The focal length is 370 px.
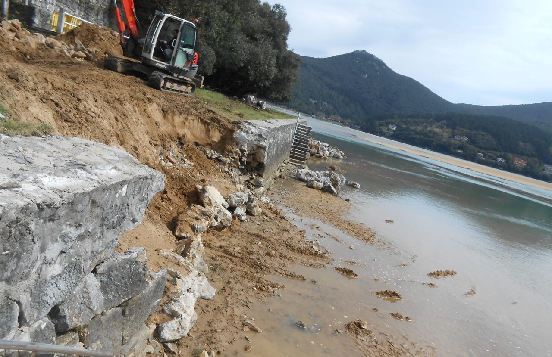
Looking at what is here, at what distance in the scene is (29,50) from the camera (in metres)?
9.55

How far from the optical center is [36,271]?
2.35m

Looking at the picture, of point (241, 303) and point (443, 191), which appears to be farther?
point (443, 191)

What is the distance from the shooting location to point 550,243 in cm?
1552

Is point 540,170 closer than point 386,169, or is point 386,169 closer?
point 386,169

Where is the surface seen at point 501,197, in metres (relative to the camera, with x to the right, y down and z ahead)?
(16.38, 1.41, 26.94)

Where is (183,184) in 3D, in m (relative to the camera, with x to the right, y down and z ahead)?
(-1.75, 0.12, 7.07)

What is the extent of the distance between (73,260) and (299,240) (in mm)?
5693

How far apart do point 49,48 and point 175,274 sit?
30.4 feet

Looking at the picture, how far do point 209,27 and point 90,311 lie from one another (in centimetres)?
1939

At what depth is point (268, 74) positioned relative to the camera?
23.9 meters

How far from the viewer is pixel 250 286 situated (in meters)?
5.67

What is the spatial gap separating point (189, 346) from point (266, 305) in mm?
1525

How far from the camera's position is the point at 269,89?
89.7 ft

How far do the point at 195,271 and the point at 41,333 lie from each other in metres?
2.52

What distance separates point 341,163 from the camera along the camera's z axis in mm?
23312

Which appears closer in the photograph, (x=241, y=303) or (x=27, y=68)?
(x=241, y=303)

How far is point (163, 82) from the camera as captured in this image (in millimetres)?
10766

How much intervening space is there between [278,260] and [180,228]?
6.60 ft

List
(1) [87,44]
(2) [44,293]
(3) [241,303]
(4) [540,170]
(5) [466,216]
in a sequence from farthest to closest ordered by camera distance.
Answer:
1. (4) [540,170]
2. (5) [466,216]
3. (1) [87,44]
4. (3) [241,303]
5. (2) [44,293]

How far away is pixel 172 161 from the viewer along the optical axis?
761 cm

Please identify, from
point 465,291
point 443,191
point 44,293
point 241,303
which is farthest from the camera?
point 443,191

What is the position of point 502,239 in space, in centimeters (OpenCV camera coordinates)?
(849, 228, 1391)
